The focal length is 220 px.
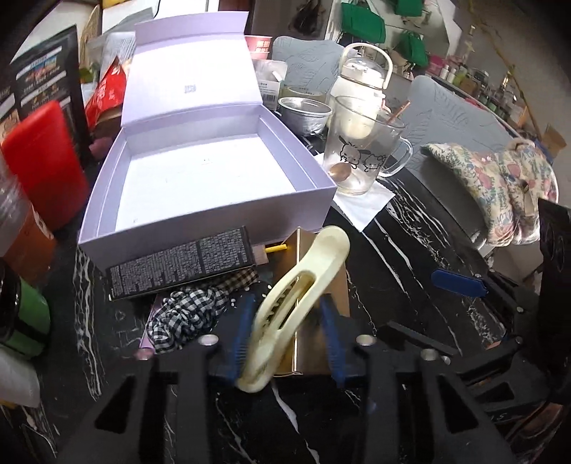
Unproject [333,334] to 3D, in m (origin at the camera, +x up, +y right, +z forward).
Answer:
(-0.039, 0.021, 0.084)

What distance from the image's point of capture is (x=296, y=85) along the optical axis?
62.0 centimetres

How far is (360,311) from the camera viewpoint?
6.94 inches

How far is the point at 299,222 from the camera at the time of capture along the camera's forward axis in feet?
0.650

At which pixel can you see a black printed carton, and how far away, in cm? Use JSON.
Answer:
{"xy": [181, 264], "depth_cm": 12.8}

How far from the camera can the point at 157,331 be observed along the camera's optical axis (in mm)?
104

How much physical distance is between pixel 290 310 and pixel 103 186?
217mm

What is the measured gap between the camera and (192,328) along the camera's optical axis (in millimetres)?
115

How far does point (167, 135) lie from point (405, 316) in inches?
15.01

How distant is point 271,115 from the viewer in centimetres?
27.0

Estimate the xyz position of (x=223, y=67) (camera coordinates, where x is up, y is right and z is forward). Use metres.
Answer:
(0.290, -0.101, 0.271)

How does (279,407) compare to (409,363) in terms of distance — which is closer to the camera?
(409,363)

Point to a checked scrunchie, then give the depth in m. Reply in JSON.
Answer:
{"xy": [189, 314], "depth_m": 0.117}

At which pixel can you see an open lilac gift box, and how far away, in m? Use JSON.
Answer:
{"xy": [200, 199], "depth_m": 0.223}

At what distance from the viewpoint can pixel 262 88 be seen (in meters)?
0.384

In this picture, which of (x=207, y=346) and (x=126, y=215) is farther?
(x=126, y=215)

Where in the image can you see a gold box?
(333, 292)

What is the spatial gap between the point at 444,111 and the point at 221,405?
27.46 inches

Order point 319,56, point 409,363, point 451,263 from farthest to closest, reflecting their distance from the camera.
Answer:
point 319,56 > point 451,263 > point 409,363

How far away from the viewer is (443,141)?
1.322 ft

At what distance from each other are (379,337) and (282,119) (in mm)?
355
